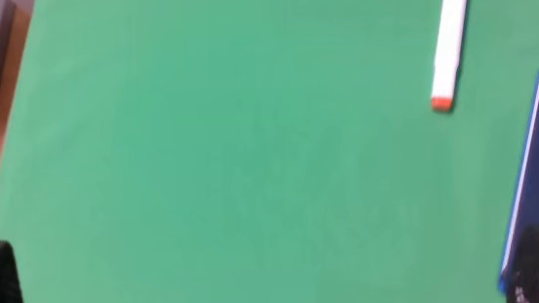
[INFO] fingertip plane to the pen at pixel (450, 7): 31.5 centimetres
